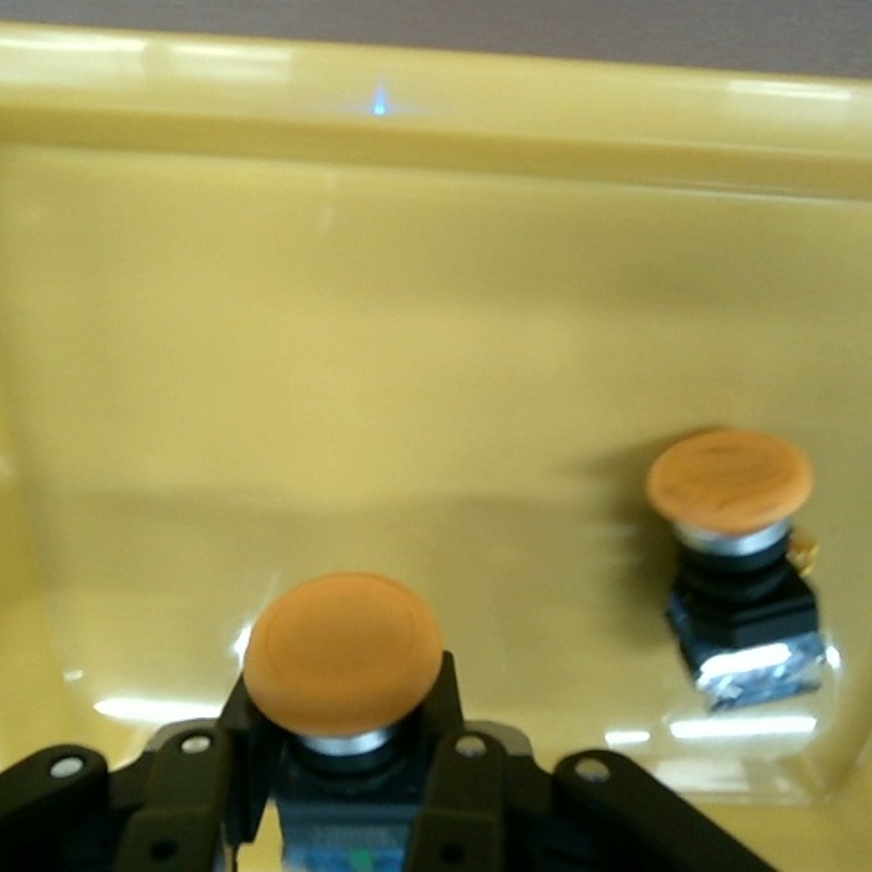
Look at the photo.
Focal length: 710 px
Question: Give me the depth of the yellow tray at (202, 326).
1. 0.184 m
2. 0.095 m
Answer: 1. 0.184 m

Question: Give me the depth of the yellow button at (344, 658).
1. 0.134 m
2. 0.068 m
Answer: 1. 0.134 m

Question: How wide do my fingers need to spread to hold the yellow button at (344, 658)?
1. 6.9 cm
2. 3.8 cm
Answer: 2. 3.8 cm

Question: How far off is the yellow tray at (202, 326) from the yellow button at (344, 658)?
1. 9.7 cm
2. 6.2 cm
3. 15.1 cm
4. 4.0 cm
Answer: 1. 9.7 cm

